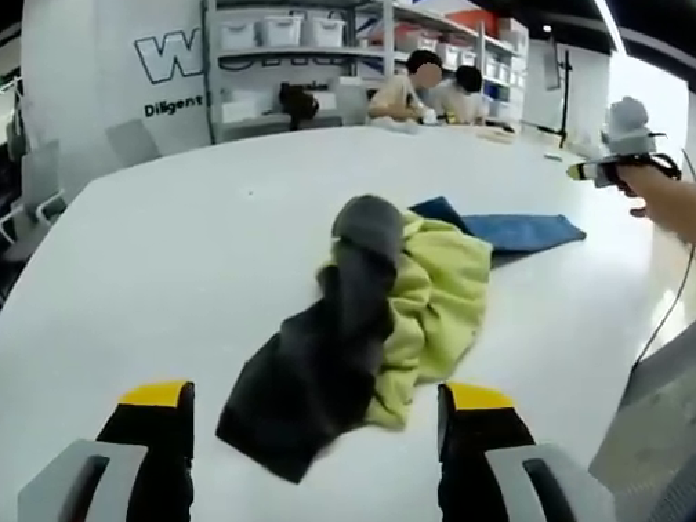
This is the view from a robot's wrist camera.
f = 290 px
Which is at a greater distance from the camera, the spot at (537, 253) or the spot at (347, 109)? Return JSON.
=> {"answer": "spot at (347, 109)"}
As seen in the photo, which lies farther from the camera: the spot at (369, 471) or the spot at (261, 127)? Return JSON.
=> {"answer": "spot at (261, 127)"}
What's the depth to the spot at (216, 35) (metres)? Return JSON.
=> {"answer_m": 1.35}
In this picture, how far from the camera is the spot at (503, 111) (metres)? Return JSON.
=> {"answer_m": 3.67}
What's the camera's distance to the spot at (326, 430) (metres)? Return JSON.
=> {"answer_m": 0.16}
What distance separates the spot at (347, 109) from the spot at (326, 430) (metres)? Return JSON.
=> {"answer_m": 1.86}
